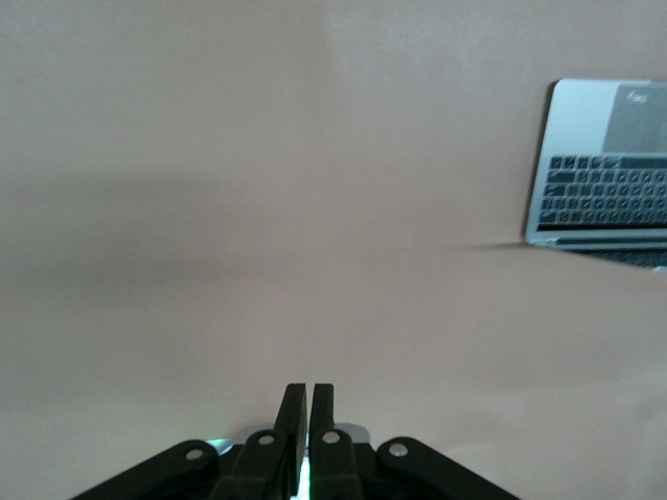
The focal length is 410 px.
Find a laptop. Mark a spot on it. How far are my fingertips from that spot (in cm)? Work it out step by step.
Where the fingertips would meet: at (311, 407), depth ≈ 16.4 cm
Laptop: at (598, 200), depth ≈ 54.8 cm
Forward = object depth - fingertip depth = 54.8 - 16.4 = 38.4 cm
Right of the fingertips ≈ 36.9 cm
Down from the fingertips ≈ -13.6 cm
Total distance = √(forward² + right² + down²) = √(38.4² + 36.9² + (-13.6)²) = 55.0 cm
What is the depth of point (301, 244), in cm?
53.0
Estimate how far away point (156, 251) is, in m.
0.512
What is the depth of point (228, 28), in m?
0.432
